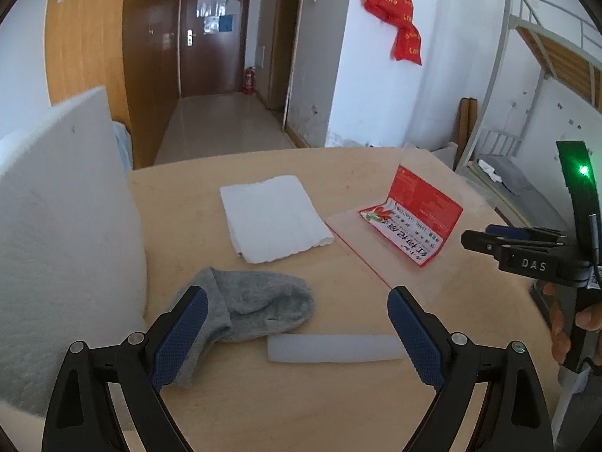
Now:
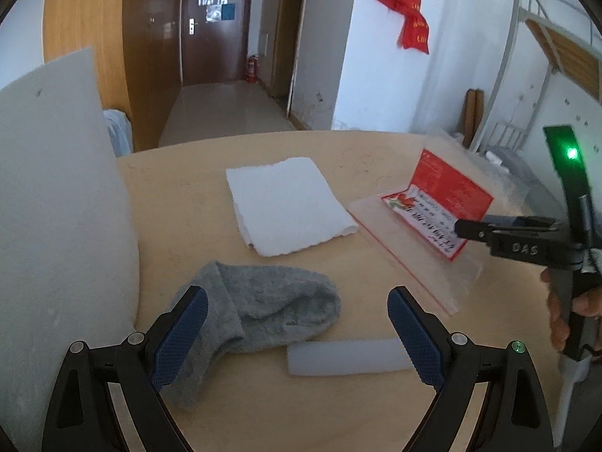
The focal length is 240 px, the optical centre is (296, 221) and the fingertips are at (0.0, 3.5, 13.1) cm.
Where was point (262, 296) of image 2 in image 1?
[248, 296]
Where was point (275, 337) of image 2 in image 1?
[258, 330]
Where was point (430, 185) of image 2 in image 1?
[405, 199]
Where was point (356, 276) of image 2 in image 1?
[330, 280]
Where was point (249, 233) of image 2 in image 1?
[239, 244]
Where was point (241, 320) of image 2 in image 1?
[230, 315]
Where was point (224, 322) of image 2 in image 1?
[216, 316]
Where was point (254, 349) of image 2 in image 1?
[240, 339]
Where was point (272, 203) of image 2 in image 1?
[260, 217]
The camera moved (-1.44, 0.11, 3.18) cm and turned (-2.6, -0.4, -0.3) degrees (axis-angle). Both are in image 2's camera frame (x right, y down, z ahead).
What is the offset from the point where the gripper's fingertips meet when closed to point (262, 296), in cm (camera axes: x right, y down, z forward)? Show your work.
Same point in image 1: (248, 296)
Lens distortion: too large to triangulate
Depth by eye ≈ 14.7 cm
Right of the camera ≈ -2.2 cm
Down from the camera ≈ 4.8 cm
Offset = (right, down, depth) - fingertips = (-2.2, 4.8, 14.7) - (0.0, 3.5, 13.1) = (-2.2, 1.3, 1.6) cm
If I closed now, would that point be between the fingertips? maybe
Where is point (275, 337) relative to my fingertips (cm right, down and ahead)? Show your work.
Same point in image 1: (258, 330)
Lens distortion: small
Without the rotation = (258, 330) rotated by (2.6, 0.4, 0.3) degrees = (260, 317)
Parallax in y = 317 - 337 = -20 px
Pixels from centre = 317 - 221 = 96 px
Depth = (focal length * move down - pixels from centre * move ahead) / parallax = (240 * 0.11 - 96 * 3.18) / (-20) = (26.4 - 305.28) / (-20) = -278.88 / (-20) = 13.9 cm
Right of the camera ≈ -1.3 cm
Down from the camera ≈ 7.4 cm
Offset = (right, down, depth) - fingertips = (-1.3, 7.4, 13.9) - (0.0, 3.5, 13.1) = (-1.3, 3.9, 0.8) cm
If I closed now, would that point be between the fingertips? no
